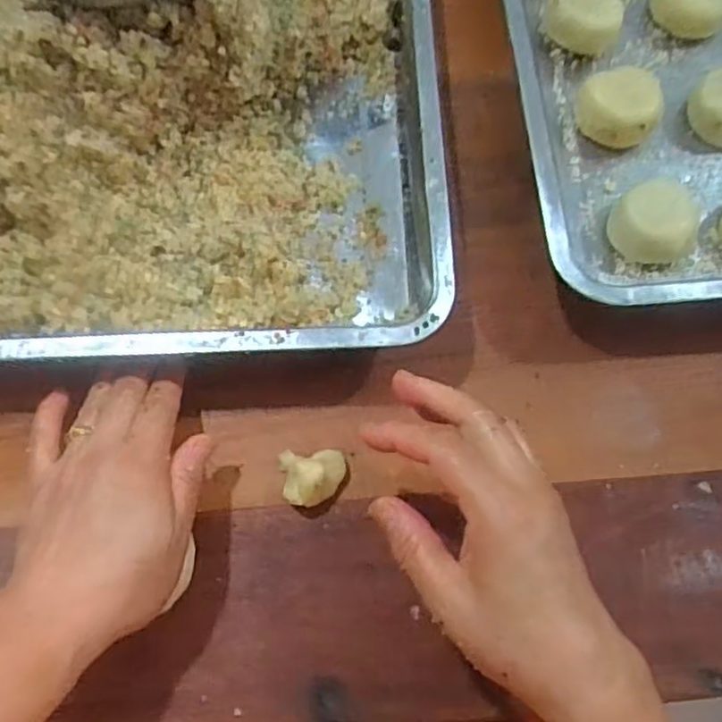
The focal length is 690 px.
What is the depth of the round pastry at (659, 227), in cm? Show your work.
Opposite edges: (606, 222), (700, 222)
Physical size ≈ 6.0 cm
Size in pixels = 700 − 606 = 94 px
Depth = focal length × physical size ÷ size in pixels = 690 × 6.0 ÷ 94 = 44.0 cm
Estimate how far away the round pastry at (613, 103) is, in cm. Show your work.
Opposite edges: (574, 108), (663, 108)
Physical size ≈ 6.1 cm
Size in pixels = 663 − 574 = 89 px
Depth = focal length × physical size ÷ size in pixels = 690 × 6.1 ÷ 89 = 47.3 cm
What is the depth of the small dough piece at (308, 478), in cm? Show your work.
Opposite edges: (279, 467), (347, 467)
Physical size ≈ 3.9 cm
Size in pixels = 347 − 279 = 68 px
Depth = focal length × physical size ÷ size in pixels = 690 × 3.9 ÷ 68 = 39.6 cm
